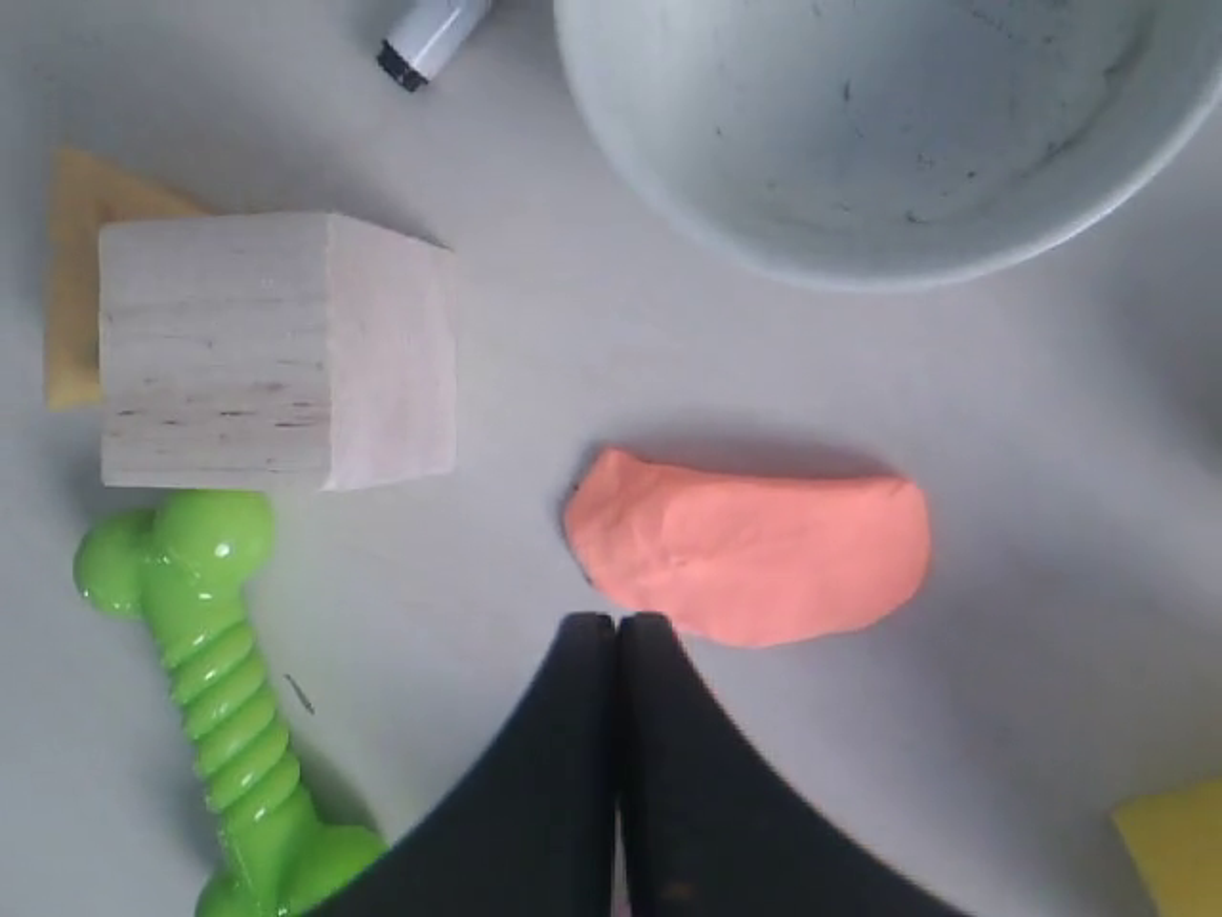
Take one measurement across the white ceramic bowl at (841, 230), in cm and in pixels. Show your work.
True size ≈ 10.6 cm
Opposite edges: (600, 145), (1182, 145)
Apparent size = 1182 - 600 = 582 px
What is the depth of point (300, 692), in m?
0.28
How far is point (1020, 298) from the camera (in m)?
0.22
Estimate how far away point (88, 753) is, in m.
0.30
